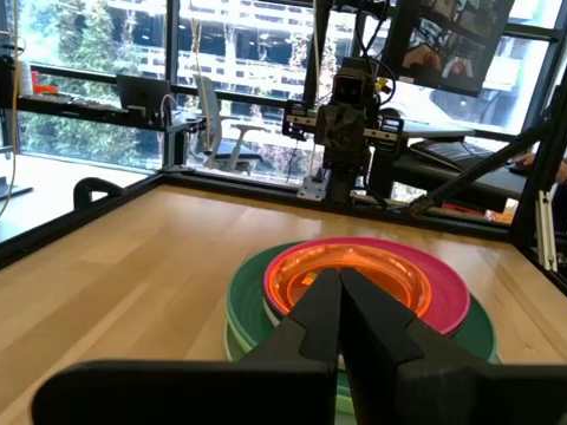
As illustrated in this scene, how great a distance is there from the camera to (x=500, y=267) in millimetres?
617

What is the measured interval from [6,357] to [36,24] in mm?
3692

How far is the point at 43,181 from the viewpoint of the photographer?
311.7 cm

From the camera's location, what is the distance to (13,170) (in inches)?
111.17

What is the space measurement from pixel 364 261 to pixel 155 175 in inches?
20.86

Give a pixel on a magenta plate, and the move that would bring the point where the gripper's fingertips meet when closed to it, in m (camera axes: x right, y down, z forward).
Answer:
(447,293), offset (0.143, 0.058, 0.251)

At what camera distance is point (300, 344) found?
0.206 ft

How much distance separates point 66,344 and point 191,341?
107 millimetres

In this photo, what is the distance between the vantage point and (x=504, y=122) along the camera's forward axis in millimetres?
3176

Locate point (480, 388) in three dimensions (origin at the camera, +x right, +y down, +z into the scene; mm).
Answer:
(19, 17, 36)

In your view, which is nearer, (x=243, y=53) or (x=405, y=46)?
(x=405, y=46)

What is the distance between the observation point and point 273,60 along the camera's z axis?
3.120m

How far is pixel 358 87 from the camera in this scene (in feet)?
1.868

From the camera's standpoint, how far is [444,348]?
2.39 inches

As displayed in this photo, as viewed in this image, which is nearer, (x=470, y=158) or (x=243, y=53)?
(x=470, y=158)

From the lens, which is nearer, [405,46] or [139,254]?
[139,254]

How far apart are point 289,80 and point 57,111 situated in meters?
1.747

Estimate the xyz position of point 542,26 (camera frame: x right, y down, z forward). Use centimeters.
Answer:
(199.8, -143.4, 284.4)
